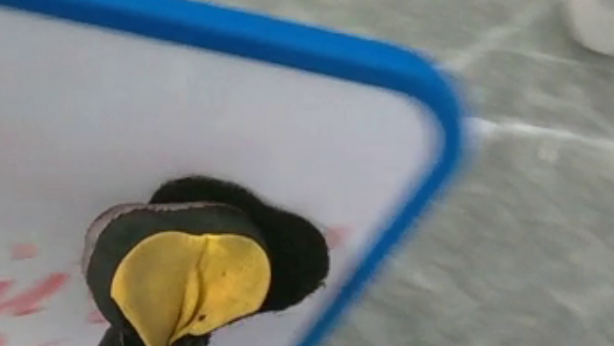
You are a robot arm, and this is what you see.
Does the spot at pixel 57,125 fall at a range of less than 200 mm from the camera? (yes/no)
Yes
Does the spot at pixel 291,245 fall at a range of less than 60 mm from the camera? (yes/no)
No
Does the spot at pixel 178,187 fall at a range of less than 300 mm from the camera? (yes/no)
Yes
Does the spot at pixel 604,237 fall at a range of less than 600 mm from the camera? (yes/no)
Yes
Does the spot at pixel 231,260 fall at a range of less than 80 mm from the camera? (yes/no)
No
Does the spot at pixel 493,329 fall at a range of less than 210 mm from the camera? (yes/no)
No
